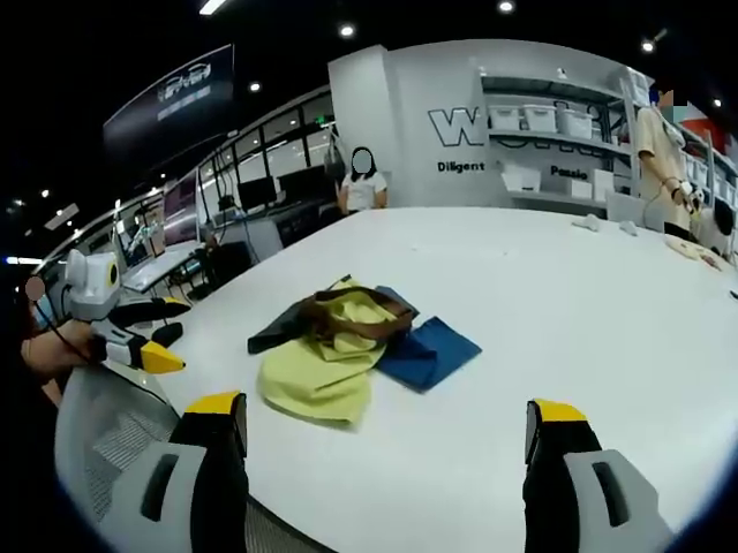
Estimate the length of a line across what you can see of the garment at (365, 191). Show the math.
True size ≈ 33.4 cm
Edges: (349, 193), (386, 189)
Size in pixels = √((386 - 349)² + (193 - 189)²) = 37 px
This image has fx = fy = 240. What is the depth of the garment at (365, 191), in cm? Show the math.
Distance from the camera = focal length × true size / size in pixels = 240 × 33.4 / 37 = 216.6 cm
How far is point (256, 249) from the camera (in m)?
2.27
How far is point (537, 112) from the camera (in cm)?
129.0
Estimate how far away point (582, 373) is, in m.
0.20
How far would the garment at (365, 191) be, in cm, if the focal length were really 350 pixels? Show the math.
Distance from the camera = focal length × true size / size in pixels = 350 × 33.4 / 37 = 315.9 cm
